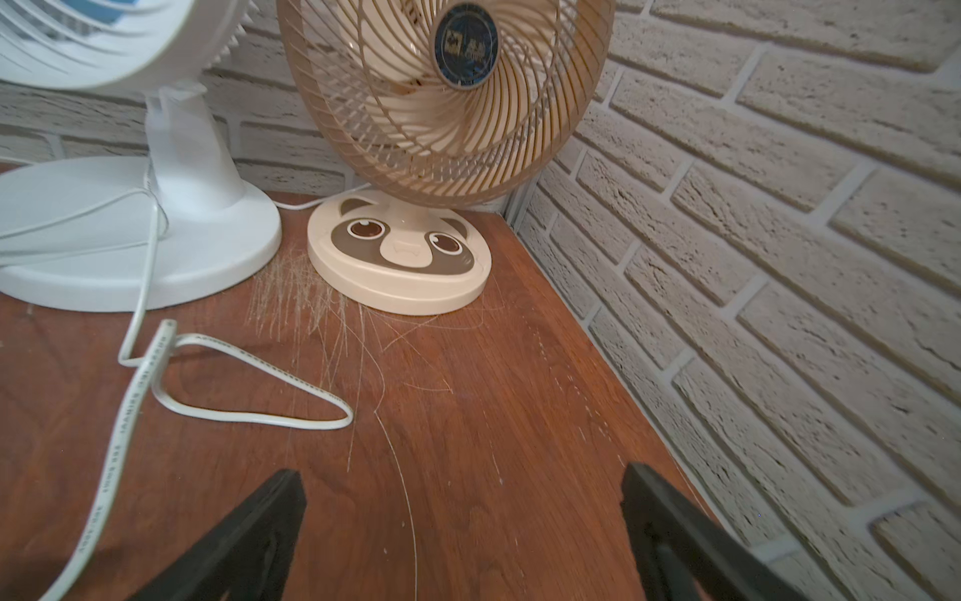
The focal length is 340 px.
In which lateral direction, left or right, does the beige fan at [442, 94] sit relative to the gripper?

left

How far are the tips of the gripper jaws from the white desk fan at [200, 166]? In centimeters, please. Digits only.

35.4

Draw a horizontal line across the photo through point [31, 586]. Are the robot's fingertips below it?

no

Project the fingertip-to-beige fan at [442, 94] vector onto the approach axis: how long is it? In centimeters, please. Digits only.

24.1

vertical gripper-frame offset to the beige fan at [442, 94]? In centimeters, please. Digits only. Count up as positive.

10.3

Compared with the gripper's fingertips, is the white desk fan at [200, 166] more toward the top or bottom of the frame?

top

